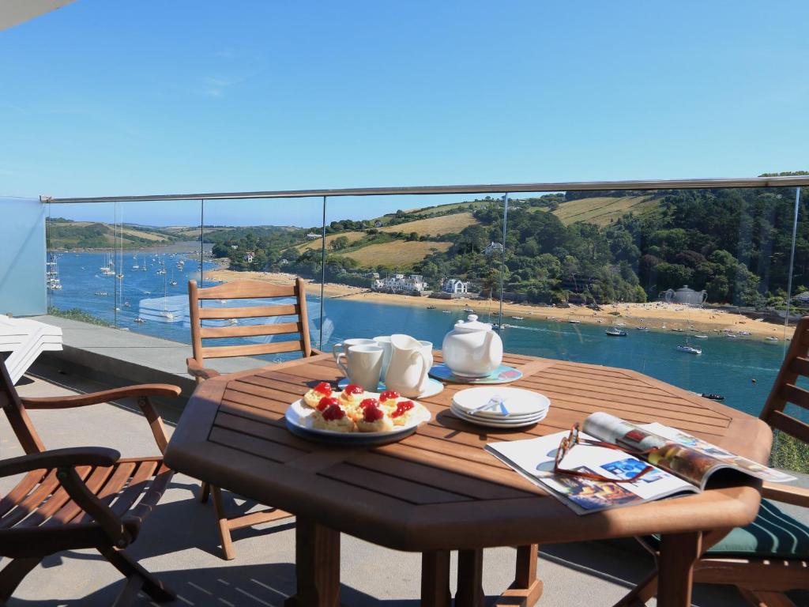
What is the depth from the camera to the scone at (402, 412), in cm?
110.2
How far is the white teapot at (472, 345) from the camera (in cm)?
146.1
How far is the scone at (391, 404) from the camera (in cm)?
112.4
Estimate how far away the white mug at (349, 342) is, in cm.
145.5
